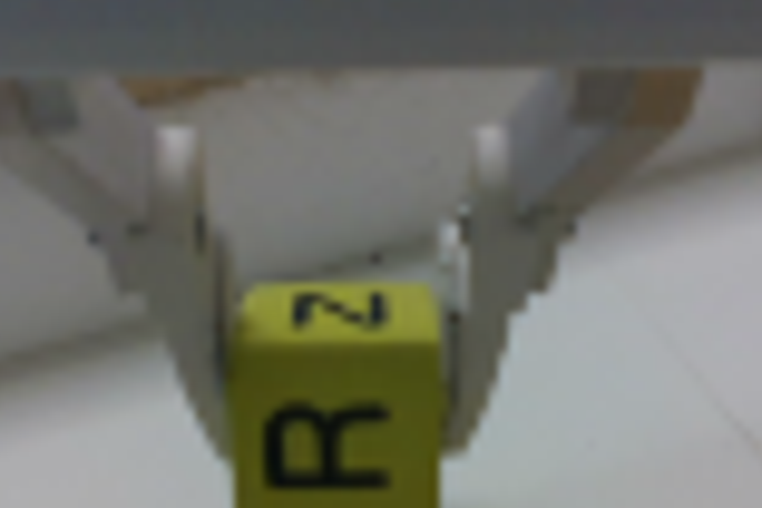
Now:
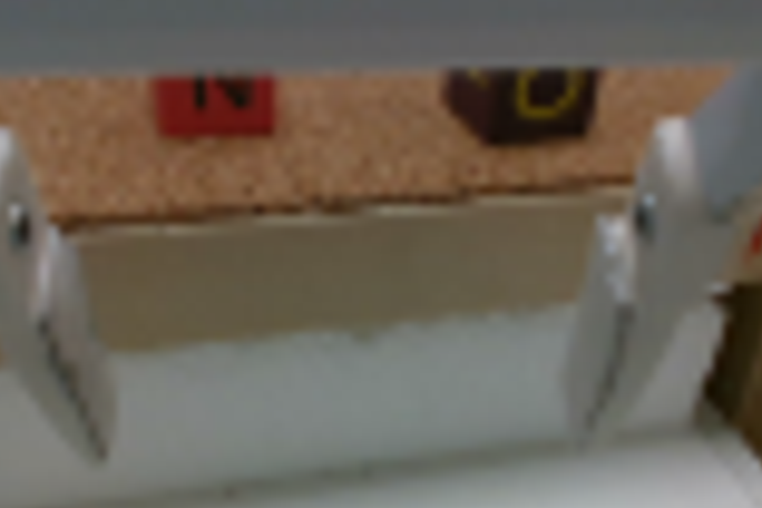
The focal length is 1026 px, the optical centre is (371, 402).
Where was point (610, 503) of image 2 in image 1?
[678, 236]
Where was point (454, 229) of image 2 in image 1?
out of view
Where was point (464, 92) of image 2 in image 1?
out of view
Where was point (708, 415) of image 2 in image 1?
out of view
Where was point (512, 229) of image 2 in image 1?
out of view
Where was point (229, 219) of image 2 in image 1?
out of view
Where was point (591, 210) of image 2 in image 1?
out of view
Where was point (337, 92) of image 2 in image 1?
out of view
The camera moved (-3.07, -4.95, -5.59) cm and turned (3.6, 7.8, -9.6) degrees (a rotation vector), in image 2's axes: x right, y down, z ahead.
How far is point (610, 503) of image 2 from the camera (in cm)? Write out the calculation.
Same point in image 1: (678, 236)
Lens distortion: small
Without the rotation = (678, 236) rotated by (-3.6, -7.8, 9.6) degrees = (547, 345)
Disparity in y = 345 - 503 = -158 px
Pixels from centre = 345 - 402 = -57 px
Depth = (focal length × move down - pixels from centre × move ahead) / disparity = (1026 × (-4.95) - (-57) × (-5.59)) / (-158) = (-5078.7 - 318.63) / (-158) = -5397.33 / (-158) = 34.2 cm
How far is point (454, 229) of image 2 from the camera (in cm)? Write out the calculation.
Same point in image 1: out of view, so can't triangulate
Depth by eye ≈ 28.8 cm
